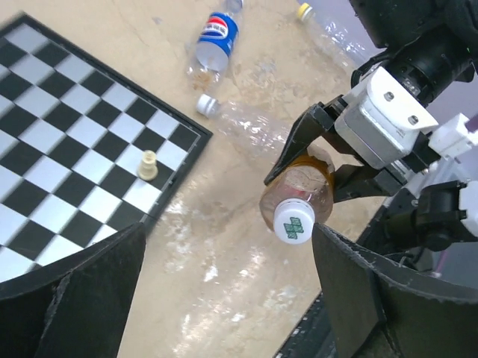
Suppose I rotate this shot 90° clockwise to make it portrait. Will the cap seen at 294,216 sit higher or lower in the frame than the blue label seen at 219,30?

lower

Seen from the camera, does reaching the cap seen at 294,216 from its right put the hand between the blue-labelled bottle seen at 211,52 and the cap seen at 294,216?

no

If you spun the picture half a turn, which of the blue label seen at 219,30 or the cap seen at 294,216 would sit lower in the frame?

the blue label

